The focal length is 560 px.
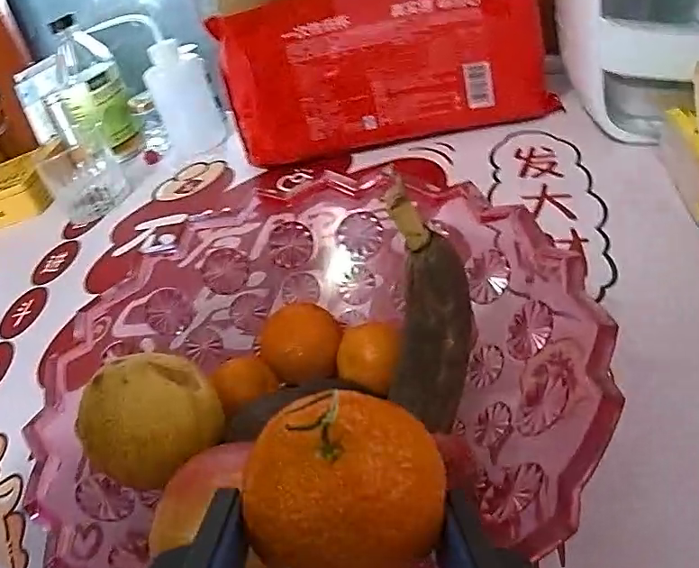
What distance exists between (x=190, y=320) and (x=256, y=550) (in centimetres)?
23.3

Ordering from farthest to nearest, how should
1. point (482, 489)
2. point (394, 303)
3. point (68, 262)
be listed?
point (68, 262) > point (394, 303) > point (482, 489)

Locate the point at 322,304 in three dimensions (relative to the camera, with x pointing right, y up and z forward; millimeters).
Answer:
(-16, -12, 332)

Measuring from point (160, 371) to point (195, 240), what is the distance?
0.413 feet

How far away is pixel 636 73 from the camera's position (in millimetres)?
370

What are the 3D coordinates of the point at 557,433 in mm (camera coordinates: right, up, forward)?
(80, -55, 195)

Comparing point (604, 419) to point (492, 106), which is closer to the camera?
point (604, 419)

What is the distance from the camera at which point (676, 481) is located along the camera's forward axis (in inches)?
8.55

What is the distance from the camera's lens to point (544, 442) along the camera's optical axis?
0.20 metres

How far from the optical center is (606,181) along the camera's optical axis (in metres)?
0.40

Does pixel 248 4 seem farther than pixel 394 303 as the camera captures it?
Yes

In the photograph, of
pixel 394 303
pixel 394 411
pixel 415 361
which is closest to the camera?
pixel 394 411

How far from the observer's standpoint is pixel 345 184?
0.33 meters

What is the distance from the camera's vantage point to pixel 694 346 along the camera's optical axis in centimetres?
27.1

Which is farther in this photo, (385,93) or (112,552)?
(385,93)

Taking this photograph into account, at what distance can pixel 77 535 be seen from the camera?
194 mm

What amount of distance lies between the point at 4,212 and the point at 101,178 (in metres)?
0.17

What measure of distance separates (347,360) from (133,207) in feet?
1.16

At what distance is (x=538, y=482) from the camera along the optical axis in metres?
0.18

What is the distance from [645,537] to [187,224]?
1.007 ft

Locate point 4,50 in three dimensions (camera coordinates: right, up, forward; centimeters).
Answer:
(-47.4, 34.7, 61.3)

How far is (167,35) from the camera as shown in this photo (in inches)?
24.12

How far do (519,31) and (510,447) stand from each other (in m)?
0.37
